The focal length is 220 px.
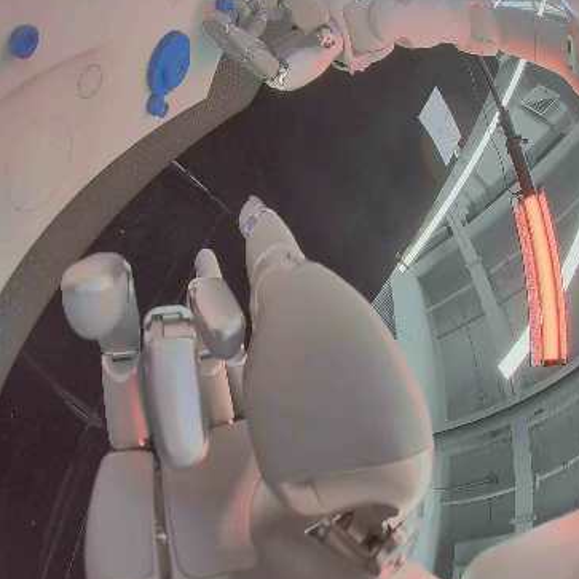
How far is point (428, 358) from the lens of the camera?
2.214m

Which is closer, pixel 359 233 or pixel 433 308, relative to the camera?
pixel 359 233

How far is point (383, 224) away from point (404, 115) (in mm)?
467

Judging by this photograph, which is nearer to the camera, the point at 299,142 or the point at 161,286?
the point at 161,286

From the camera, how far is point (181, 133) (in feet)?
0.988

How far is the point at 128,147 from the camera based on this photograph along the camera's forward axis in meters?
0.184

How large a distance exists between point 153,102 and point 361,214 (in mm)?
1026

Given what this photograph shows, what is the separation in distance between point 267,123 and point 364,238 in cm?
67.2

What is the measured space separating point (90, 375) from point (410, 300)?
2899 millimetres

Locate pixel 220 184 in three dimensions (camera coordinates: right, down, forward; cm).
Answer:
(-33.2, -41.6, 97.1)

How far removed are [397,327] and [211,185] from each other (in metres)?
1.878

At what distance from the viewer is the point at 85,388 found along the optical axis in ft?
1.460

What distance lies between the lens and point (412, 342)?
6.752 ft

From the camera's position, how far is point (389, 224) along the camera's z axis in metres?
1.069

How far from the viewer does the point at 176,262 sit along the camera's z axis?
2.462 ft

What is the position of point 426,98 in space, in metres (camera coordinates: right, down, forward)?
(0.716, -0.773, 0.810)

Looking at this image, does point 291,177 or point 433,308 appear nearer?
point 291,177

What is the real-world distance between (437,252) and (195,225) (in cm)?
329.7

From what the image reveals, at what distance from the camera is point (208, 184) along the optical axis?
965 millimetres

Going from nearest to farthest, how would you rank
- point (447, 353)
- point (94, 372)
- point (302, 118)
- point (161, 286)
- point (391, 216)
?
point (94, 372)
point (161, 286)
point (302, 118)
point (391, 216)
point (447, 353)

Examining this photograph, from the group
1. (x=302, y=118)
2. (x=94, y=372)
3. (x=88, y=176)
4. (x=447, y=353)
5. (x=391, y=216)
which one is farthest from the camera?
(x=447, y=353)

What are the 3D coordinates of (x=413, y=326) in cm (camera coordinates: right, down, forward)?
(142.6, 33.3, 223.1)

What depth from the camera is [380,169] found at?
0.962 metres
